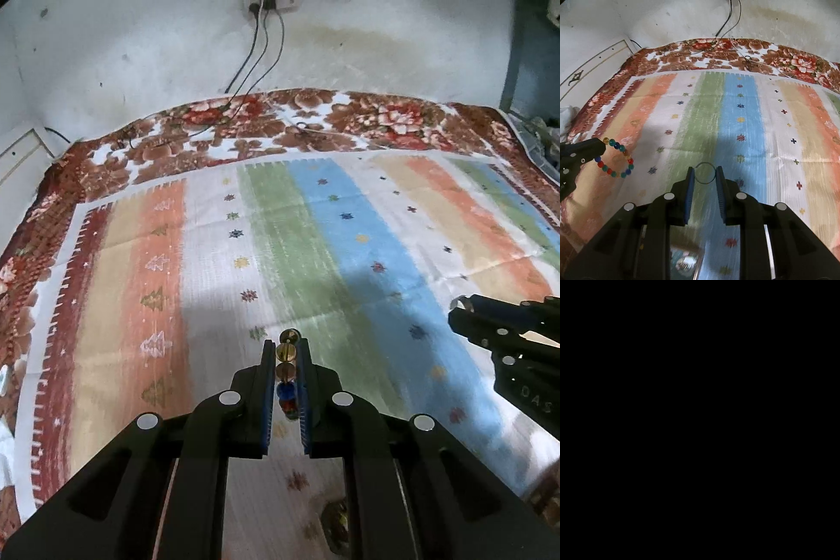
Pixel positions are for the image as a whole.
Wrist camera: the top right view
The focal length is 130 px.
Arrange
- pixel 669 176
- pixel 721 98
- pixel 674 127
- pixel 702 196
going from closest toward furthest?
pixel 702 196 → pixel 669 176 → pixel 674 127 → pixel 721 98

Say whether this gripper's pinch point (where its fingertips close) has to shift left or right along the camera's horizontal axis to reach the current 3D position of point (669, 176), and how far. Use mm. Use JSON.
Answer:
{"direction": "left", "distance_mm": 75}

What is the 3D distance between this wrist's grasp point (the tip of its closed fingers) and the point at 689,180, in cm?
2.9

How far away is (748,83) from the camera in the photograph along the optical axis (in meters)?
0.452

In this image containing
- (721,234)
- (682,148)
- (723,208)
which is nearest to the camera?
(723,208)

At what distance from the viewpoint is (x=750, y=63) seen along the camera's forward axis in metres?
0.571

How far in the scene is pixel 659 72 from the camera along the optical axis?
61.5 cm

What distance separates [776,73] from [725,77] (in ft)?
0.888

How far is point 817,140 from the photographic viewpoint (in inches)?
10.38

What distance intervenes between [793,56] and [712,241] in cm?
92.1

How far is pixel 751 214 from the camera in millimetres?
60

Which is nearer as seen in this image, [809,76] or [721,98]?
[721,98]

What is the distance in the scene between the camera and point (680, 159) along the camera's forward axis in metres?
0.298

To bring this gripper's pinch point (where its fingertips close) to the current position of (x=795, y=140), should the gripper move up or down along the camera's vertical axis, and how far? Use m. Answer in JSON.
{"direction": "up", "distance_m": 0.033}

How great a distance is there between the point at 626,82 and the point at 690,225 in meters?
0.771

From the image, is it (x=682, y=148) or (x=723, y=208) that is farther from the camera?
(x=682, y=148)

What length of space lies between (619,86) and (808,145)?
2.888 ft

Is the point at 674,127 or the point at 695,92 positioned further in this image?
the point at 695,92

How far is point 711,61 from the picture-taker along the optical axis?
2.007 ft

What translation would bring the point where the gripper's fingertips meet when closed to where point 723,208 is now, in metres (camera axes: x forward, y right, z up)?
(-0.058, 0.007, -0.006)

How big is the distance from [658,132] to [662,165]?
108 millimetres

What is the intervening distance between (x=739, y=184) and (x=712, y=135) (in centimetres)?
13.8

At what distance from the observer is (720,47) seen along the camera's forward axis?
0.697 m

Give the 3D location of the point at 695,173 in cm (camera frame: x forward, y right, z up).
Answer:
(27.2, -1.0, -7.0)

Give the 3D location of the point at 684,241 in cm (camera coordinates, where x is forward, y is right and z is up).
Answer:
(18.7, -3.1, -18.5)

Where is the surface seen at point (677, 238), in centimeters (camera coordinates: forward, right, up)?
(19.2, -4.3, -18.2)

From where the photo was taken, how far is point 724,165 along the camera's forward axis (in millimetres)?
274
